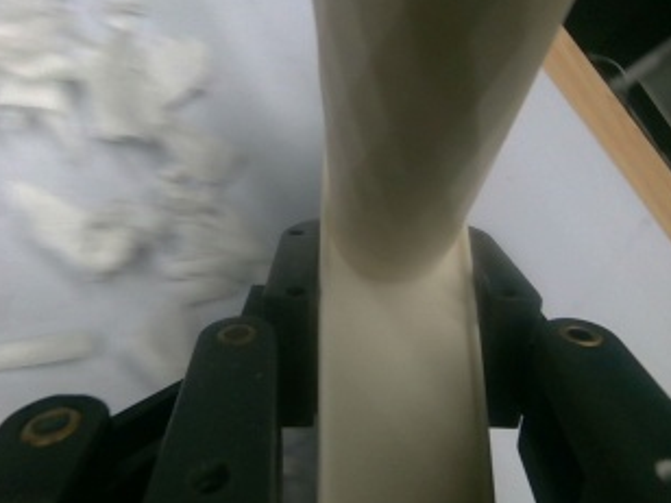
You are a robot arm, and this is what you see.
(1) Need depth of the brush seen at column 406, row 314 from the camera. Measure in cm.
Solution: Seen from the camera, the brush seen at column 406, row 314 lies at a depth of 8.5 centimetres.
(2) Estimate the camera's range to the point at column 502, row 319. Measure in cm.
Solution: From the lens, the point at column 502, row 319 is about 7.9 centimetres away.
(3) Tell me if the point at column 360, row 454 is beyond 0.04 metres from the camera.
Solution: yes
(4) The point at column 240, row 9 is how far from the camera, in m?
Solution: From the viewpoint of this photo, the point at column 240, row 9 is 0.185 metres away.
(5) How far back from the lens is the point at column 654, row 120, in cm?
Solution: The point at column 654, row 120 has a depth from the camera of 132.4 centimetres.
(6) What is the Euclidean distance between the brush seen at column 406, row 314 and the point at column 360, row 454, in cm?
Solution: Straight-line distance, the brush seen at column 406, row 314 to the point at column 360, row 454: 2.5 centimetres.
